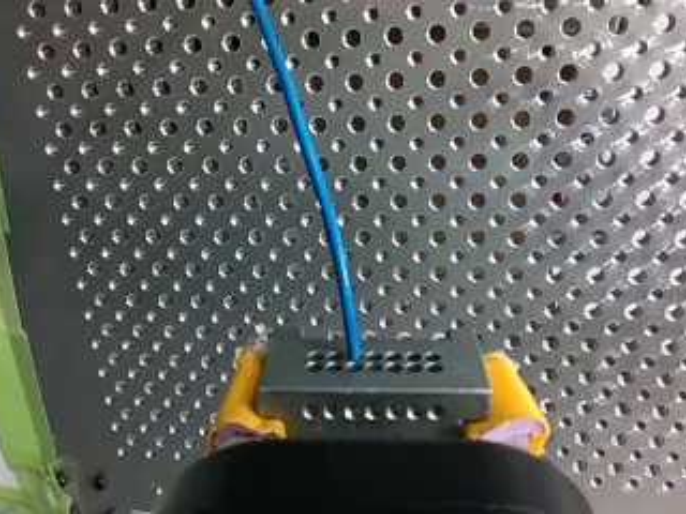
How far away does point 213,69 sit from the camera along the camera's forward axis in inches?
13.04

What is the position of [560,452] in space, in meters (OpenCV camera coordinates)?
(0.127, 0.115, 0.372)

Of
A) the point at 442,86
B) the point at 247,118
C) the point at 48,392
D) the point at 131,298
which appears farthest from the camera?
the point at 48,392

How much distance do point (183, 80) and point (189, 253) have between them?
0.095 m

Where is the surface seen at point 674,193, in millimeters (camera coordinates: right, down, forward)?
(159, -30, 307)

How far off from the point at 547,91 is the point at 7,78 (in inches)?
10.95

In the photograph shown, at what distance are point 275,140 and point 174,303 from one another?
0.118 meters

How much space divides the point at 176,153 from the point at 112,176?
0.135 feet

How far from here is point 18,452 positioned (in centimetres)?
45.0

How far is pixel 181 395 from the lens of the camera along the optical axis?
407 millimetres

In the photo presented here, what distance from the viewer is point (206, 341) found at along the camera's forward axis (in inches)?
15.28

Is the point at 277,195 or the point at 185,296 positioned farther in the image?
the point at 185,296

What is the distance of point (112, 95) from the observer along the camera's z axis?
344 millimetres

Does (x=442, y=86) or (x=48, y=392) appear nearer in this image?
(x=442, y=86)

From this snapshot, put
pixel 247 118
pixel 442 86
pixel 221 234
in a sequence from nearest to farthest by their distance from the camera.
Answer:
pixel 442 86
pixel 247 118
pixel 221 234

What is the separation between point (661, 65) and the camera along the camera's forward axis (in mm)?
293

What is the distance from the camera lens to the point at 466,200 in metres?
0.328

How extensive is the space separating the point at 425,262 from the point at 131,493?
0.872 ft

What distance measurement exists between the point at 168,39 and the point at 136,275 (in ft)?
0.440

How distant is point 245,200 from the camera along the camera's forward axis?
35.2cm

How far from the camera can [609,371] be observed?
34.6 centimetres

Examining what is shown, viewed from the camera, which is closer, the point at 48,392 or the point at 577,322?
the point at 577,322

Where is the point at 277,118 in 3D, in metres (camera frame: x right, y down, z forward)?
(-0.033, -0.070, 0.332)
